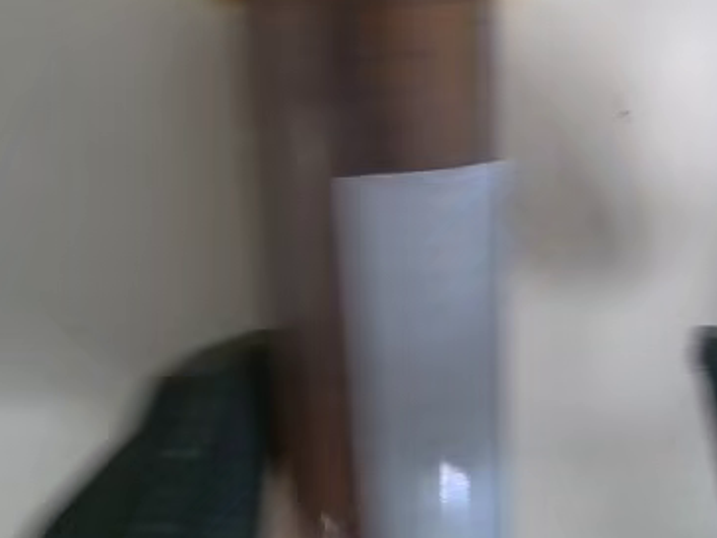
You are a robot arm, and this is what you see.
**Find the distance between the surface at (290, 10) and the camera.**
3.1 inches

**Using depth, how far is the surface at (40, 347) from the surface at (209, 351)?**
0.9 inches

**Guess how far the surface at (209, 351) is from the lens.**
3.8 inches

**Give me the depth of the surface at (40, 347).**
4.1 inches

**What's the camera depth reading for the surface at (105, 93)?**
3.8 inches

